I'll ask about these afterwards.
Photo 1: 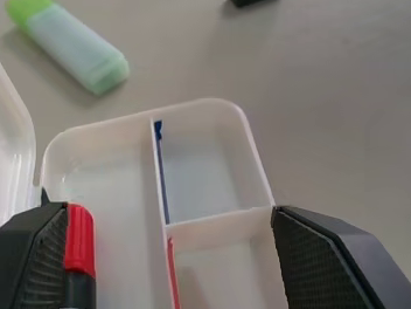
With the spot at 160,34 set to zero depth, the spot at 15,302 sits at -20.9 centimeters.
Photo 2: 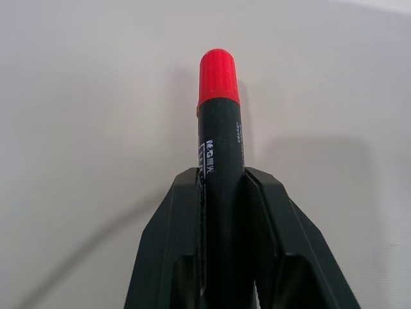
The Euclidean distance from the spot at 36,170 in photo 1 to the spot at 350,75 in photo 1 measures 15.2 centimeters.
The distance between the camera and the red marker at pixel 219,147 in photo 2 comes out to 9.2 centimeters.
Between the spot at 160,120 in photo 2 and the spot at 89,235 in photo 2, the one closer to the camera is the spot at 89,235 in photo 2.
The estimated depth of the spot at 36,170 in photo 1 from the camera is 20.2 centimeters.
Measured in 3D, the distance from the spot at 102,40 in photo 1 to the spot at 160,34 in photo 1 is 3.6 centimeters.
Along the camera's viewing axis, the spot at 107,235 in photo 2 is 9.9 centimeters out.
